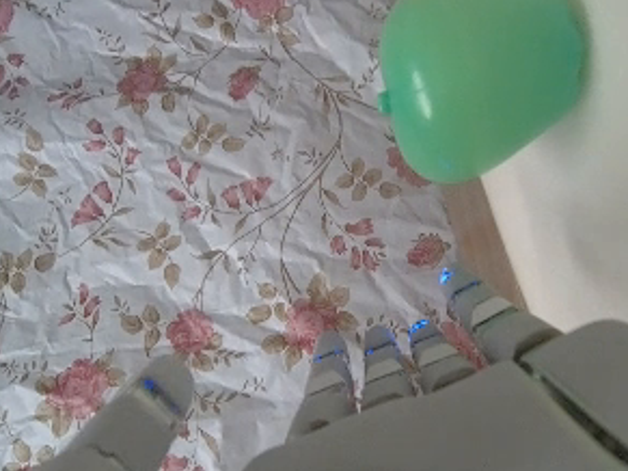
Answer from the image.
**Give me the range from the camera to the spot at pixel 480,72. Answer in centimeters.**
16.1 centimeters

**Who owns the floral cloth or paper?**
I can't tell from the photo who owns it.

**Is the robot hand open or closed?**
It is open.

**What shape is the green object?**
Rounded, like a balloon.

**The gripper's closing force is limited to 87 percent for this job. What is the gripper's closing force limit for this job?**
The closing force limit is 87 percent.

